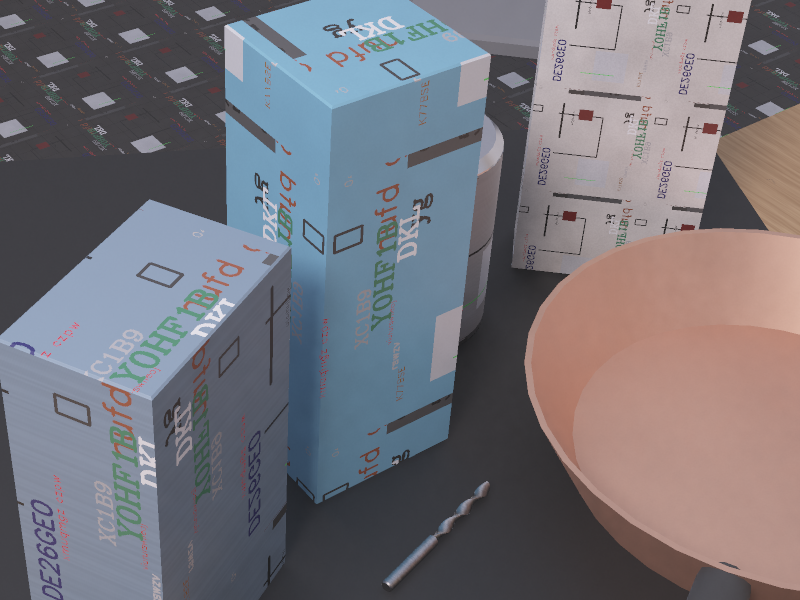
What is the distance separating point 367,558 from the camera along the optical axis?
629 millimetres

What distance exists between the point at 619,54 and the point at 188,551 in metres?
0.329

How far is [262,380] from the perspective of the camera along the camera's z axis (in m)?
0.536

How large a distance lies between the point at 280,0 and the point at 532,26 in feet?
3.596

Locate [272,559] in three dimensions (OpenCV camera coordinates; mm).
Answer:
(-52, 106, 608)

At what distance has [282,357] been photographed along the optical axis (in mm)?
547

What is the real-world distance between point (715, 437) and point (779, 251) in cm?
11.6

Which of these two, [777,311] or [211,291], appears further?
[777,311]

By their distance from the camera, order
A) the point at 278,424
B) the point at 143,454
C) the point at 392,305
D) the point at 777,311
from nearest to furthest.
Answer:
the point at 143,454 → the point at 278,424 → the point at 392,305 → the point at 777,311

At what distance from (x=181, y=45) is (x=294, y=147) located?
2327 millimetres

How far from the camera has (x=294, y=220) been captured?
0.577 m

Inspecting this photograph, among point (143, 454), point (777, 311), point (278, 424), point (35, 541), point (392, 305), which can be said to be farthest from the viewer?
point (777, 311)

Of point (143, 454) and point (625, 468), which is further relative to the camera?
point (625, 468)

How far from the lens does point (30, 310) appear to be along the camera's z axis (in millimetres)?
485

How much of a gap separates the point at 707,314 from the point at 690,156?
0.269 ft

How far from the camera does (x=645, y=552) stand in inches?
24.28

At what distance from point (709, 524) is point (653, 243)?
6.19 inches

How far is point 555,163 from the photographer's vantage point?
0.750 m

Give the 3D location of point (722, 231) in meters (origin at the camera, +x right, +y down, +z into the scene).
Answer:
(0.163, -0.035, 0.754)

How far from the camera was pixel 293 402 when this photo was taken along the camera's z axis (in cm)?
63.4

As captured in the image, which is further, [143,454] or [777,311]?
[777,311]

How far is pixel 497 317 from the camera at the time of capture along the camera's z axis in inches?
29.95

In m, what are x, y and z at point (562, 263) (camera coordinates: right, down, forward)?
(0.086, -0.019, 0.788)
